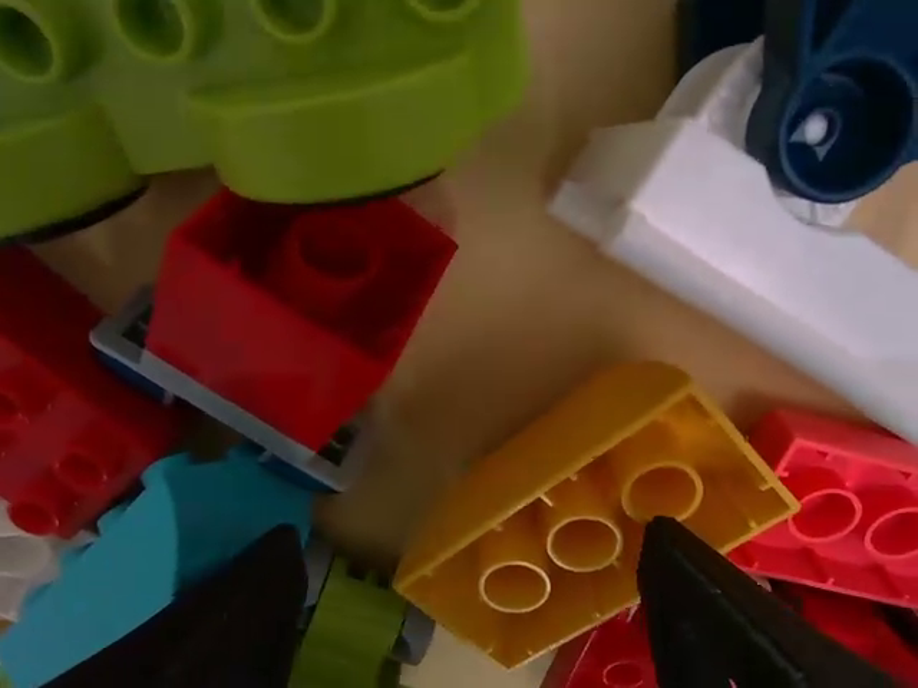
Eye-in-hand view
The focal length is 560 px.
Tool frame: the yellow-orange brick at (580, 516)'s up/down offset from the tool axis in cm?
0.7 up
I need to center on the red sloped brick at (293, 323). Shift left or right?
left
From the end effector's own viewpoint, up or down to point at the red sloped brick at (293, 323)?
up
On which side, left or right, of the fingers is the yellow-orange brick at (580, 516)?
right
